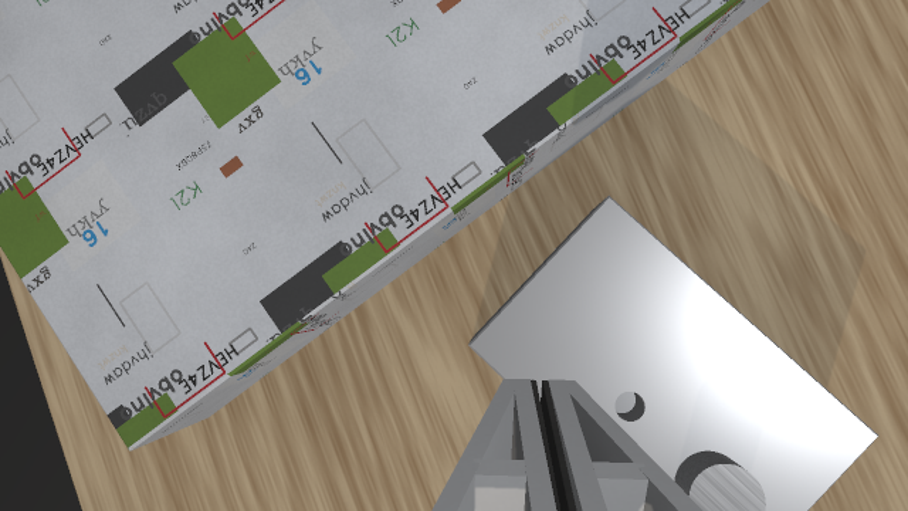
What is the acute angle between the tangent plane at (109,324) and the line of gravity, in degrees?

90

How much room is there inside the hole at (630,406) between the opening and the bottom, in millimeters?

10

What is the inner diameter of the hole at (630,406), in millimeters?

8

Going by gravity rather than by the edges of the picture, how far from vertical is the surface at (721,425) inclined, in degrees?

90

